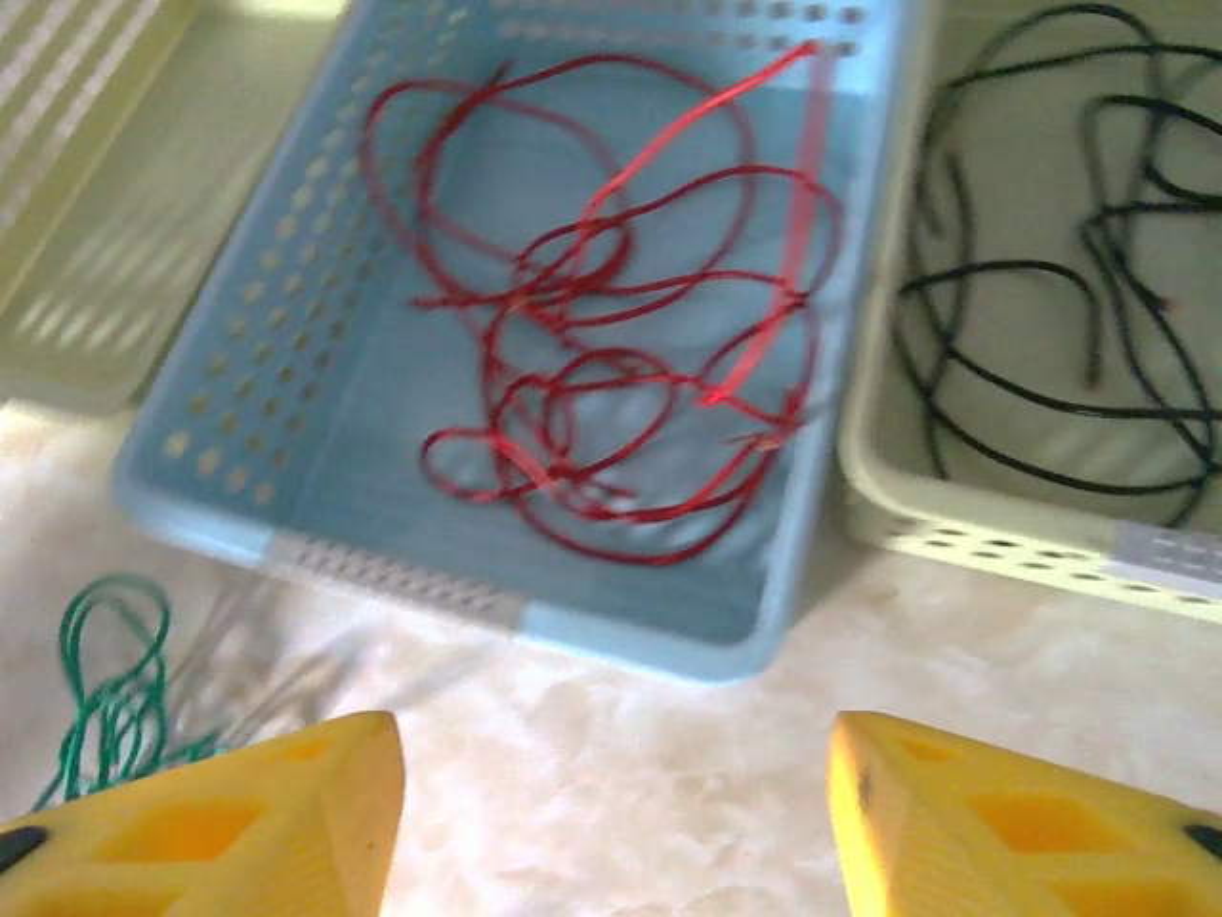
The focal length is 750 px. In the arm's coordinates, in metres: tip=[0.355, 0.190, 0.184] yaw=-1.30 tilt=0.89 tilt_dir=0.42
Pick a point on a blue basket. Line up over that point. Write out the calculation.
Blue basket: pixel (302, 386)
Going straight down, the gripper lands at: (705, 784)
Error right in the picture ≈ -0.151 m
Error up in the picture ≈ 0.148 m
Picture right, in the arm's axes = (cos(yaw), sin(yaw)) = (cos(-1.30), sin(-1.30)) = (0.267, -0.964)
Picture up, in the arm's axes = (-sin(yaw), cos(yaw)) = (0.964, 0.267)
Move = error right * picture right + error up * picture up = -0.151 * (0.267, -0.964) + 0.148 * (0.964, 0.267) = (0.102, 0.185) m
Target = tip + move = (0.355, 0.190) + (0.102, 0.185) = (0.457, 0.375) m
Distance to move = sqrt(0.102^2 + 0.185^2) = 0.211 m
Lined up to begin with (within 0.02 m)? 0.211 >= 0.02, so no
